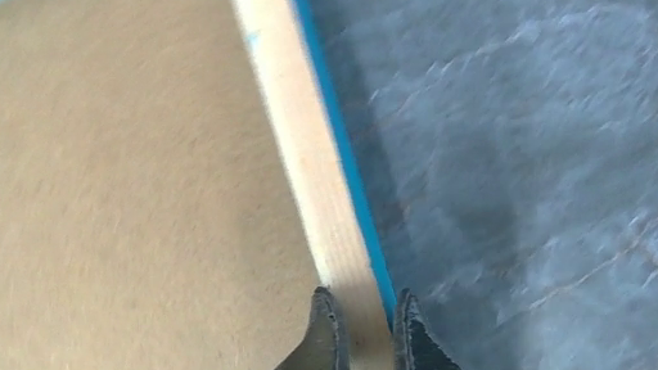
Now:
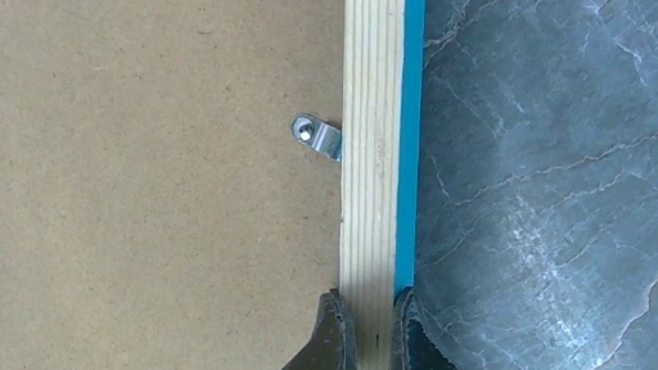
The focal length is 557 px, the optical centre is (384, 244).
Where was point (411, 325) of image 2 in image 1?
on the gripper
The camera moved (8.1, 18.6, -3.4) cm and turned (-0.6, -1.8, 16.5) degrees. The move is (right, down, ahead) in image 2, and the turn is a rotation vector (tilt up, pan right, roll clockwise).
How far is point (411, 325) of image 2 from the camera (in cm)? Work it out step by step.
In image 1: it moves with the camera, so can't triangulate
Depth ≈ 11.6 cm
